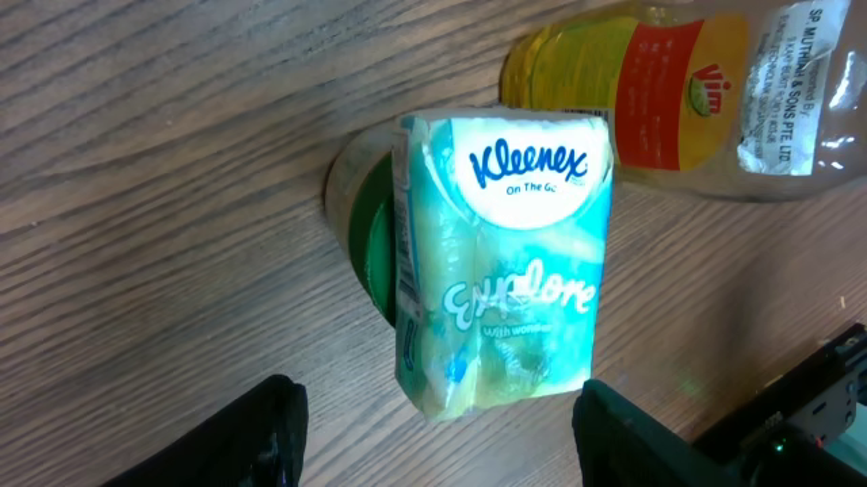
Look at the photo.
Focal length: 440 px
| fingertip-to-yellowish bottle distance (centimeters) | 10.4 |
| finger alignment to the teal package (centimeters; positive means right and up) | [1.6, 4.3] |
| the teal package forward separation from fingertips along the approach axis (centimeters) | 2.1 |
